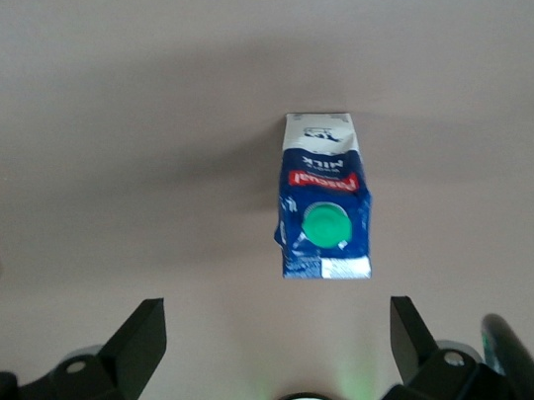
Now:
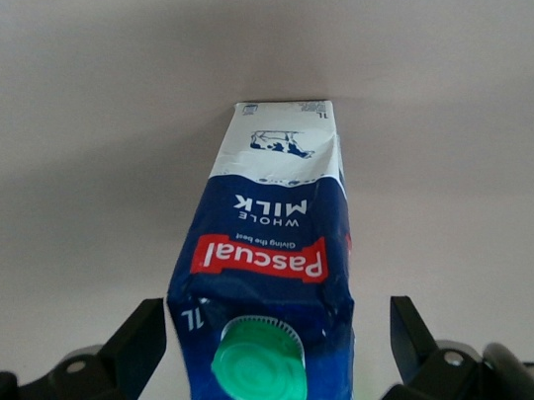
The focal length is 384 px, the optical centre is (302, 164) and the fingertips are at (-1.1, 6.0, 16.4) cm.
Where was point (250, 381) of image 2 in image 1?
[321, 232]
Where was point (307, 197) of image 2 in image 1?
[341, 158]
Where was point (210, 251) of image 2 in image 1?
[297, 176]
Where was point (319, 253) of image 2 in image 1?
[352, 179]
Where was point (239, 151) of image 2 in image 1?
[299, 137]
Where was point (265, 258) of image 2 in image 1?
[324, 181]
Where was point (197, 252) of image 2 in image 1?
[290, 176]
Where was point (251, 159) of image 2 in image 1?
[306, 141]
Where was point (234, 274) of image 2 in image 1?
[311, 186]
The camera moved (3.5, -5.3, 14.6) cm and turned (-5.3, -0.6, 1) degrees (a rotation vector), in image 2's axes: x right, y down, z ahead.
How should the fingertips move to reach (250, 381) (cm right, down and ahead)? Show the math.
In image 1: (321, 232)
Lens distortion: small
With the camera's turn undone = (321, 232) rotated by (5.3, 0.6, -1) degrees = (326, 196)
Parallax in y = 196 - 381 = -185 px
Pixels from centre = 196 - 164 = 32 px
Depth = (focal length × move down - pixels from centre × move ahead) / parallax = (384 × (-5.3) - 32 × 14.6) / (-185) = (-2035.2 - 467.2) / (-185) = -2502.4 / (-185) = 13.5 cm
Right of the camera = (x - centre x) × depth / focal length = (250 - 302) × 13.5 / 384 = -1.8 cm
Down from the camera = (y - centre y) × depth / focal length = (381 - 164) × 13.5 / 384 = 7.6 cm
Offset = (right, down, depth) - fingertips = (-1.8, 7.6, 13.5) - (-1.1, 6.0, 16.4) = (-0.7, 1.6, -2.9) cm
Is that point where the fingertips would close? maybe
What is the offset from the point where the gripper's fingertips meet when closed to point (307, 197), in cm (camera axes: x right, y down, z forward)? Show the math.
In image 1: (341, 158)
Lens distortion: small
With the camera's turn undone = (341, 158) rotated by (5.3, 0.6, -1) degrees = (345, 122)
Parallax in y = 122 - 197 = -75 px
Pixels from centre = 122 - 164 = -42 px
Depth = (focal length × move down - pixels from centre × move ahead) / parallax = (384 × (-5.3) - (-42) × 14.6) / (-75) = (-2035.2 - (-613.2)) / (-75) = -1422 / (-75) = 19.0 cm
Right of the camera = (x - centre x) × depth / focal length = (307 - 302) × 19.0 / 384 = 0.2 cm
Down from the camera = (y - centre y) × depth / focal length = (197 - 164) × 19.0 / 384 = 1.6 cm
Offset = (right, down, depth) - fingertips = (0.2, 1.6, 19.0) - (-1.1, 6.0, 16.4) = (1.3, -4.4, 2.6) cm
Is that point where the fingertips would close? no
